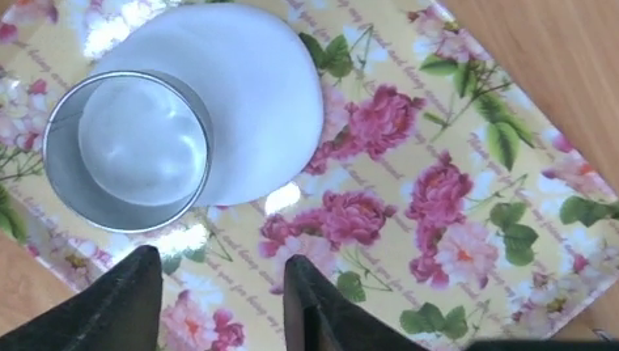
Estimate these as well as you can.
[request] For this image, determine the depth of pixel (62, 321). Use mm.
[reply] About 88 millimetres.
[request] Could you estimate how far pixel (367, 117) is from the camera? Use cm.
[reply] About 27.6 centimetres.
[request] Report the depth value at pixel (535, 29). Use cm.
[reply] About 28.0 centimetres.
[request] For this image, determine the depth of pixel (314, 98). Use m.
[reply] About 0.260 metres.
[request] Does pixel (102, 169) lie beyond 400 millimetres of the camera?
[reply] No.
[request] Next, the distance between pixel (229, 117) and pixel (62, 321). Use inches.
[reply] About 7.1 inches.
